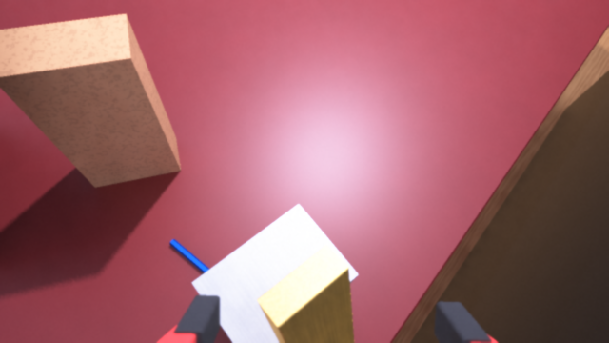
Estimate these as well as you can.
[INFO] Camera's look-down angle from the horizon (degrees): 64 deg
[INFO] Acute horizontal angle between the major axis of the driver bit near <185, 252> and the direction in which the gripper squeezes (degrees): 36 deg
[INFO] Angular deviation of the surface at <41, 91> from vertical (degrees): 0 deg
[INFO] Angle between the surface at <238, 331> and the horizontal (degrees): 0 deg
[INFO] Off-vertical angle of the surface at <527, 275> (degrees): 0 deg
